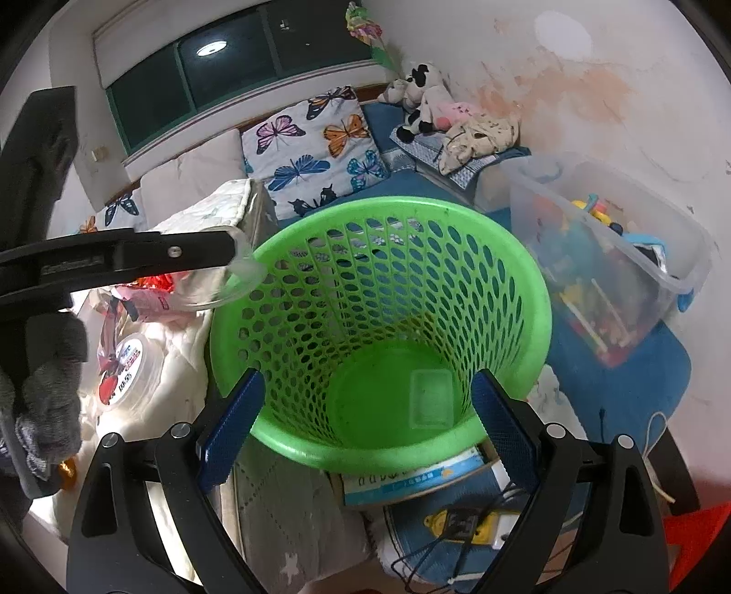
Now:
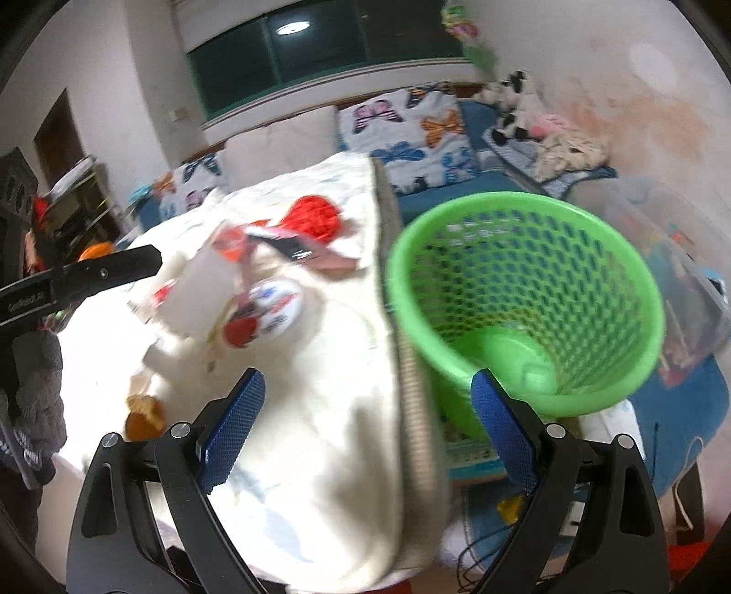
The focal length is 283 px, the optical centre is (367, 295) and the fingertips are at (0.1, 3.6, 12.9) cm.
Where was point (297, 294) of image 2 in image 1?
[140, 352]
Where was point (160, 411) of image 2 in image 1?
[74, 464]
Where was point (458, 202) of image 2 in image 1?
[304, 222]
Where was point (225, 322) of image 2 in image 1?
[101, 380]
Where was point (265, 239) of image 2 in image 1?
[121, 300]
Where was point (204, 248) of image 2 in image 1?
[87, 310]
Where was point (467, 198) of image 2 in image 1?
[315, 216]
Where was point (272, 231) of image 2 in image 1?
[122, 293]
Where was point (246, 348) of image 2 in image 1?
[109, 406]
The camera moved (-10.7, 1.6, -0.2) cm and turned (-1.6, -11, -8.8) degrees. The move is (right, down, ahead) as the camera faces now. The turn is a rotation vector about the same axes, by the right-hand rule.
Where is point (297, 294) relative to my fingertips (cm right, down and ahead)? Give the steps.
Same point in image 1: (140, 352)
Lens distortion: too large to triangulate
Depth by eye ≈ 22.2 cm
Right of the camera = (x - centre x) * depth / focal length = (297 - 367) * 22.2 / 283 = -5.5 cm
Down from the camera = (y - centre y) * depth / focal length = (294 - 295) * 22.2 / 283 = -0.1 cm
From the fingertips = (right, down, depth) - fingertips = (-5.5, -0.1, 22.2) - (0.1, 3.6, 12.9) = (-5.6, -3.7, 9.3) cm
Would closing now pinch that exact spot? no
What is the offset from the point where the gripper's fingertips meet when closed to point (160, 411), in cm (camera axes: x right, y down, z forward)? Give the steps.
Same point in image 1: (74, 464)
Lens distortion: too large to triangulate
Depth by eye ≈ 16.6 cm
Right of the camera ≈ -16.5 cm
Down from the camera ≈ 9.3 cm
From the fingertips = (right, down, depth) - fingertips = (-16.5, 9.3, 16.6) - (0.1, 3.6, 12.9) = (-16.6, 5.7, 3.7) cm
Would closing now pinch that exact spot? no
